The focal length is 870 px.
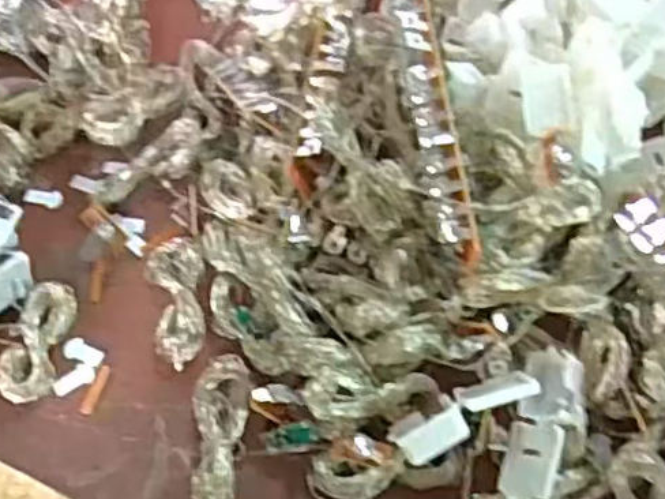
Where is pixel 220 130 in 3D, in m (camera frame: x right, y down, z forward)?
(-0.053, -0.055, 0.409)

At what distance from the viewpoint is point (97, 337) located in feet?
1.20

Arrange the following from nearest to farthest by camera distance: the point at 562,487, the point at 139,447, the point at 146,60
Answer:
the point at 562,487 < the point at 139,447 < the point at 146,60

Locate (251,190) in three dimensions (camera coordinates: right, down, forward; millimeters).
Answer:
(-36, -26, 381)

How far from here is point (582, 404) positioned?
0.32m

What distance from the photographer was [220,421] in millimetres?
333

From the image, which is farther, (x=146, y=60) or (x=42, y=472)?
(x=146, y=60)

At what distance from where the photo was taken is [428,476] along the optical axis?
0.33m

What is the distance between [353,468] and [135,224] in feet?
0.50

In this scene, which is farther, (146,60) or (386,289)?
(146,60)

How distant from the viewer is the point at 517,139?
34.3 cm

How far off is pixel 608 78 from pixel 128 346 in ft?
0.76

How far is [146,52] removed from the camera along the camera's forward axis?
423 millimetres

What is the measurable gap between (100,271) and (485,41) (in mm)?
197

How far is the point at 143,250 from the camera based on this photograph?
0.39 m

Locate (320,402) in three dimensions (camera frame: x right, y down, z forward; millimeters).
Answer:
(-4, 57, 317)

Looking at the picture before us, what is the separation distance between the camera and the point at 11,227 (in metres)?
0.36

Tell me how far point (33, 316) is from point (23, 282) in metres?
0.02

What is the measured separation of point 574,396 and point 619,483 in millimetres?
35

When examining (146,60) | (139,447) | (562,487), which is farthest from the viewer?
(146,60)

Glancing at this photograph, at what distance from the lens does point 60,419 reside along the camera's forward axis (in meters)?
0.35

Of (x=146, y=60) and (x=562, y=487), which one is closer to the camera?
(x=562, y=487)

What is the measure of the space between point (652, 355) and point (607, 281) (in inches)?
2.06
